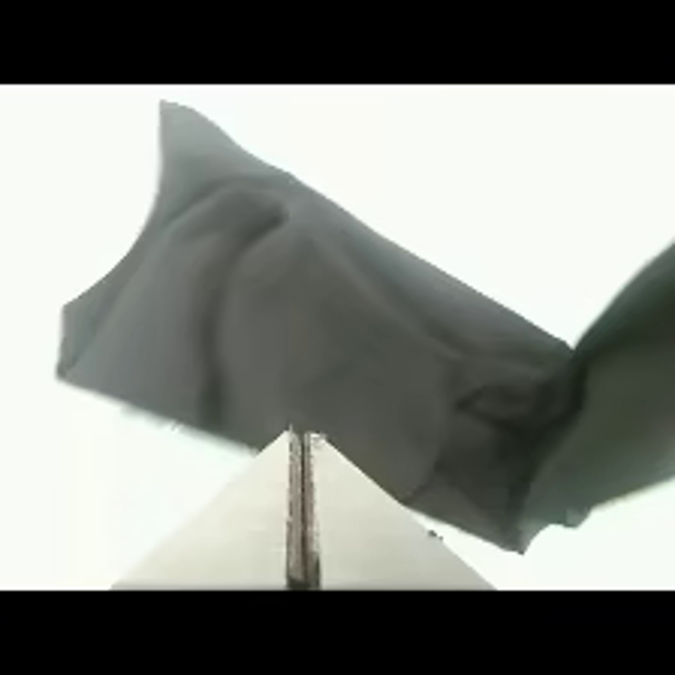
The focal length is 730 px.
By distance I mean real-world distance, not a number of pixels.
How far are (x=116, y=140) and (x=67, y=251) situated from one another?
66 millimetres

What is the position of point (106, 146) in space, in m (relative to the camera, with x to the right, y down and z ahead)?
(-0.110, -0.108, 0.384)

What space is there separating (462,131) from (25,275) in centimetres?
31.2

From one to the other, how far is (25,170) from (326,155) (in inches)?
7.12

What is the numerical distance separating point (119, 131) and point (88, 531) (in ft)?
0.70

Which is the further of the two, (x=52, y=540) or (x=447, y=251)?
(x=447, y=251)

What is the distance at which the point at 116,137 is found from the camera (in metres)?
0.39

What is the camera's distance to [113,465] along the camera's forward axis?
0.39 meters

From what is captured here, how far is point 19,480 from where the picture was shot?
1.186 feet

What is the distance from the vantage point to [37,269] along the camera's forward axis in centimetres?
36.7

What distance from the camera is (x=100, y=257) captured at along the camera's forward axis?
383 mm

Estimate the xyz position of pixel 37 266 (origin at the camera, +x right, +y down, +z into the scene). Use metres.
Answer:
(-0.140, -0.042, 0.367)

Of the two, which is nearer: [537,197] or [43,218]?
[43,218]

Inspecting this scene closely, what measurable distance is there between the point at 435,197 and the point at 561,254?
0.337ft

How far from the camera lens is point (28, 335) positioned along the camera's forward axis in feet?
1.20

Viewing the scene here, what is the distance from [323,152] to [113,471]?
23.0 cm

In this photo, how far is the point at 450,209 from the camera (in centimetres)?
50.6

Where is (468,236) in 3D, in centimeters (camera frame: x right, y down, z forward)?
(10.9, -8.0, 51.3)

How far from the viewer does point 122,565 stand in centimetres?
38.7

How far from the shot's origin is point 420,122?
491 mm

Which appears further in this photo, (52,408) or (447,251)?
(447,251)
